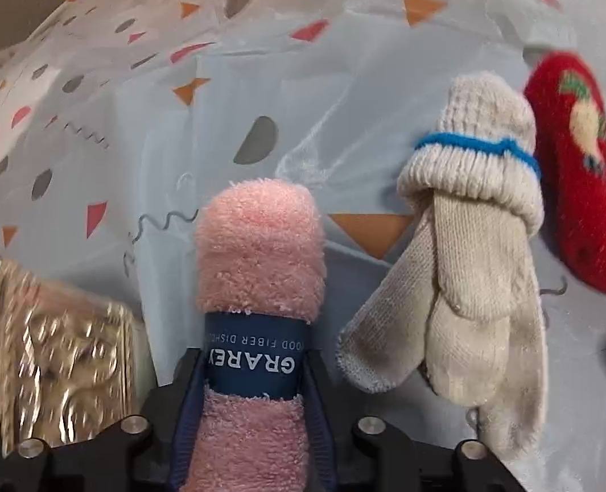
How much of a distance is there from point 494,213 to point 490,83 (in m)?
0.042

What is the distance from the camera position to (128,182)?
0.173 m

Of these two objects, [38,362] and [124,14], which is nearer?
[38,362]

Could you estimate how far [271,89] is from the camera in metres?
0.170

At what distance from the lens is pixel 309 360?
0.103 meters

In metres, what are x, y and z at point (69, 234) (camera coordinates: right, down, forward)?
(-0.148, -0.009, 0.188)

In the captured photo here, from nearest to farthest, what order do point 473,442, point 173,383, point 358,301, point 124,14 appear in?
point 473,442
point 173,383
point 358,301
point 124,14

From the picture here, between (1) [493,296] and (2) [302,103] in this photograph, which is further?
(2) [302,103]

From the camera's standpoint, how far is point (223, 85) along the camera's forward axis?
190 mm

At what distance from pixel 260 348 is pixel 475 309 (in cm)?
6.4

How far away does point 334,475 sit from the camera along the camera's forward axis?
2.56 inches

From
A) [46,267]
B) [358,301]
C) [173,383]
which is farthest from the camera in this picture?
[46,267]

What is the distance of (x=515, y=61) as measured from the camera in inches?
5.81

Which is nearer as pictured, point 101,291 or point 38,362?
point 38,362

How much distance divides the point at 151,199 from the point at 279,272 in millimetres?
104

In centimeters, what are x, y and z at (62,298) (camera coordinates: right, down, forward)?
(-8.7, 1.9, 10.5)

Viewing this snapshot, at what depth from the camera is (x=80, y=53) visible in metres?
0.335

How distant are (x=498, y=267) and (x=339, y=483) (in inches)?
2.82

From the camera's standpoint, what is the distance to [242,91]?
18.0 cm

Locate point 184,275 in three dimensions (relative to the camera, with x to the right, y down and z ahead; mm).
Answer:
(-53, 13, 150)

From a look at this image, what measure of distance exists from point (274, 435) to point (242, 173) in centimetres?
11.2

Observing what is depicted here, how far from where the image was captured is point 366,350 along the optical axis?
0.363ft

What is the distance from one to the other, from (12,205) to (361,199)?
289mm
